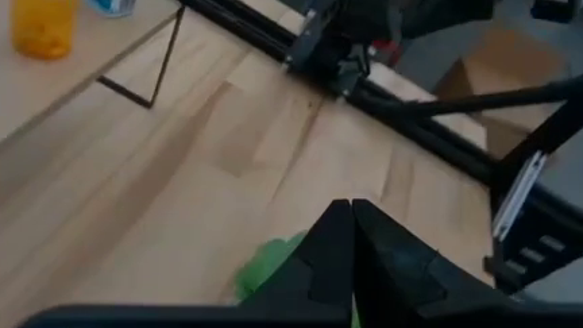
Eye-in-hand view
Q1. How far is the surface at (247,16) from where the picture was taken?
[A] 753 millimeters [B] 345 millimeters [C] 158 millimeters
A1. A

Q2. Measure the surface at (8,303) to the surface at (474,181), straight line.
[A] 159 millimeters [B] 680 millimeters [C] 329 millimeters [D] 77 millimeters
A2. B

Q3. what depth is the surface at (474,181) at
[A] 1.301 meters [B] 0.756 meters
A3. B

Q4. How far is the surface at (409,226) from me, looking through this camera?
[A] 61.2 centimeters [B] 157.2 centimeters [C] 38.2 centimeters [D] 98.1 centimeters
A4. A

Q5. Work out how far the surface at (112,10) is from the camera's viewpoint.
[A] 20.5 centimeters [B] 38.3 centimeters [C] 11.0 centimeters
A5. B

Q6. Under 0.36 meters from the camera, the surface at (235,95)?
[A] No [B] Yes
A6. A

